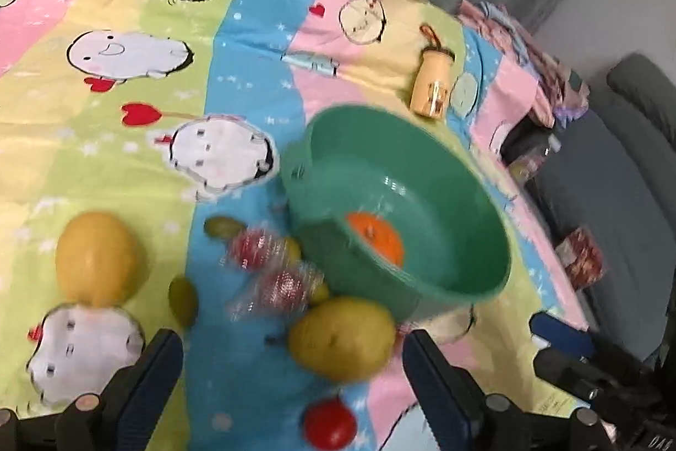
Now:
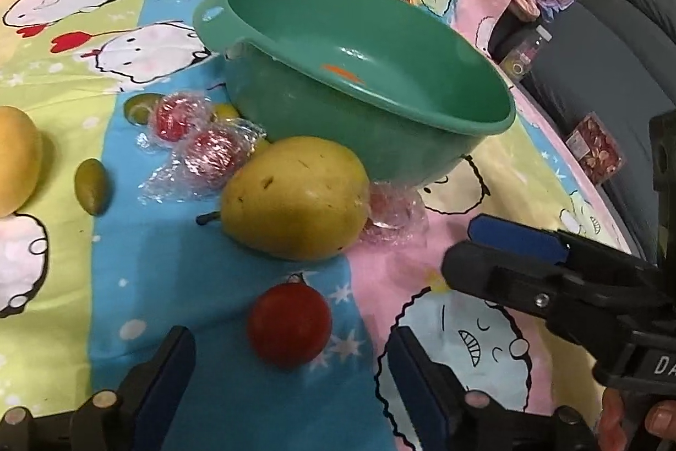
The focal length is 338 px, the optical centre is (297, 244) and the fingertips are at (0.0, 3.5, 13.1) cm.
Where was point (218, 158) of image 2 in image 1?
[289, 294]
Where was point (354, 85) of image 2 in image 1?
[397, 265]
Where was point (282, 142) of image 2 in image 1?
[340, 301]
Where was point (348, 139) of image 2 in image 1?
[384, 297]
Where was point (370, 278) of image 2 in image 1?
[381, 394]
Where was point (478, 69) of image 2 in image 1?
[488, 221]
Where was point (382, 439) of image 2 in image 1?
out of view
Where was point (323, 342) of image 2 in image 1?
[350, 441]
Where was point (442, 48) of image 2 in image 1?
[464, 197]
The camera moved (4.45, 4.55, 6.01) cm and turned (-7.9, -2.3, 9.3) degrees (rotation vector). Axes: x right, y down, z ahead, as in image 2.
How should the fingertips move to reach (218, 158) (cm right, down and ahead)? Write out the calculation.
Match in image 1: (289, 294)
Lens distortion: small
Corrected for the turn = (289, 294) rotated by (7.9, 2.3, -9.3) degrees = (307, 247)
Disparity in x = 307 - 218 = 89 px
Pixels from centre = 307 - 297 = 10 px
Depth = (focal length * move right - pixels from centre * move ahead) / disparity = (338 * 4.45 - 10 * 6.01) / 89 = (1504.1 - 60.1) / 89 = 1444 / 89 = 16.2 cm
Right of the camera ≈ -3.9 cm
Down from the camera ≈ -4.3 cm
Offset = (right, down, depth) - fingertips = (-3.9, -4.3, 16.2) - (0.0, 3.5, 13.1) = (-3.9, -7.8, 3.1) cm
Would the fingertips close on that exact spot? no
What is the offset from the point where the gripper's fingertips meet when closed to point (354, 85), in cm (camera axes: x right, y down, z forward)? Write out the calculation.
Match in image 1: (397, 265)
Lens distortion: too large to triangulate
Estimated depth ≈ 12.5 cm
Right of the camera ≈ 2.3 cm
Down from the camera ≈ -6.5 cm
Offset = (right, down, depth) - fingertips = (2.3, -6.5, 12.5) - (0.0, 3.5, 13.1) = (2.3, -10.0, -0.6) cm
Would the fingertips close on that exact spot? no
